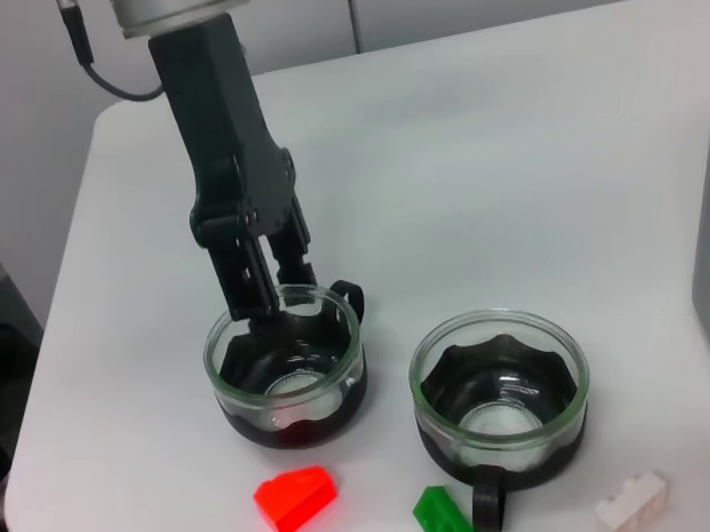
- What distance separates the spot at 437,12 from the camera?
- Approximately 68.7 centimeters.
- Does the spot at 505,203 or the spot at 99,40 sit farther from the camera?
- Looks like the spot at 99,40.
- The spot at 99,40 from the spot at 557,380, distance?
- Roughly 49.2 centimeters in a straight line.
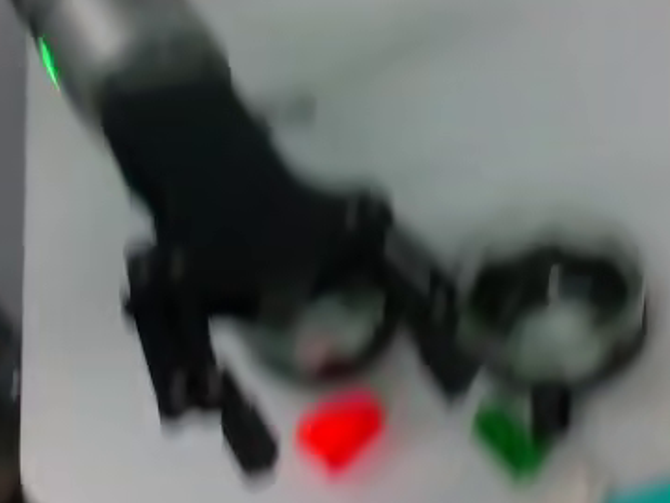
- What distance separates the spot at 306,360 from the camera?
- Approximately 46.7 centimeters.
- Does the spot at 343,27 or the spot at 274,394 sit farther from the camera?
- Looks like the spot at 343,27.
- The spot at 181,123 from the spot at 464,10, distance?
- Roughly 33.2 centimeters in a straight line.
